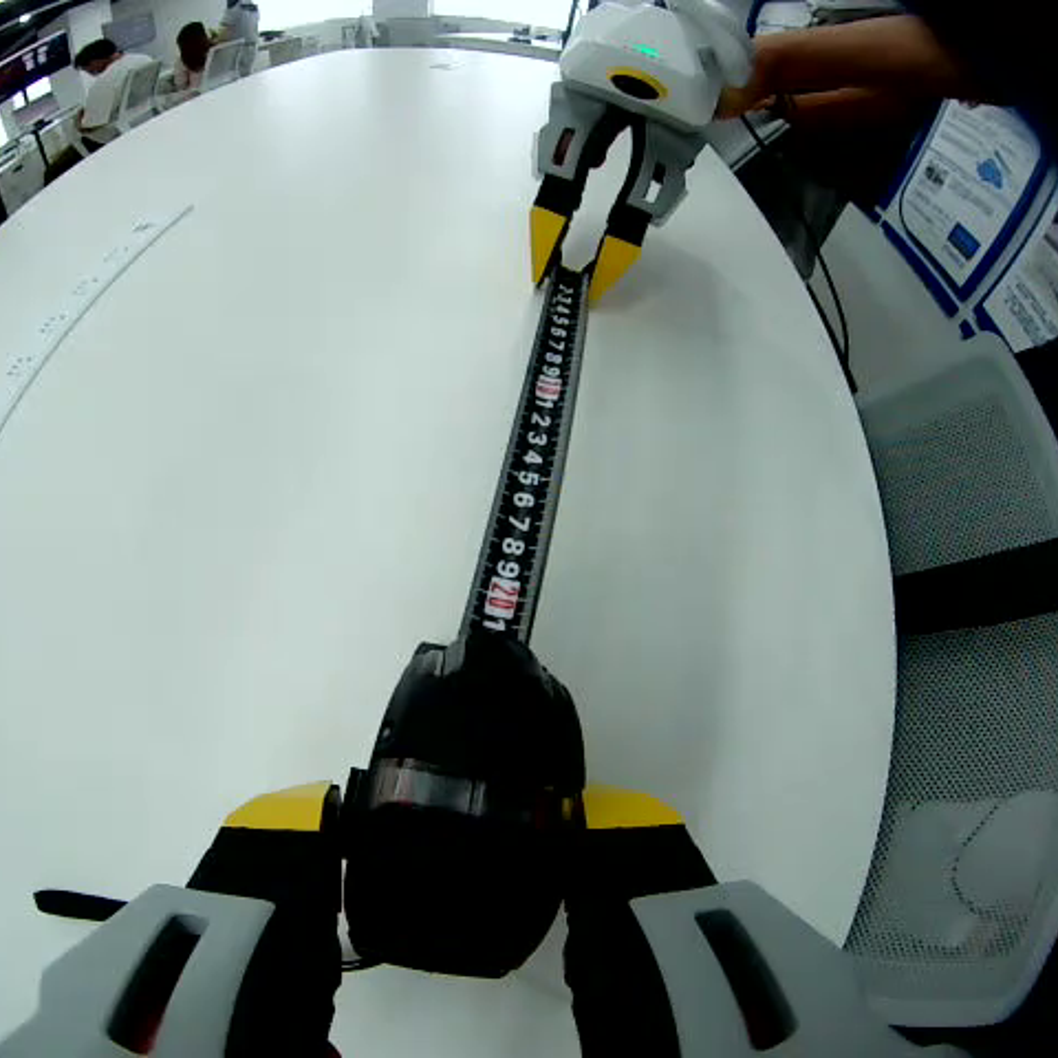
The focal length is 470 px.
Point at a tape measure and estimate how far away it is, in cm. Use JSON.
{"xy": [527, 490], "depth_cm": 19.2}
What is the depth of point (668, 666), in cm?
17.4
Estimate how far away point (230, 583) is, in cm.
17.0
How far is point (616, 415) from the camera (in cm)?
21.5
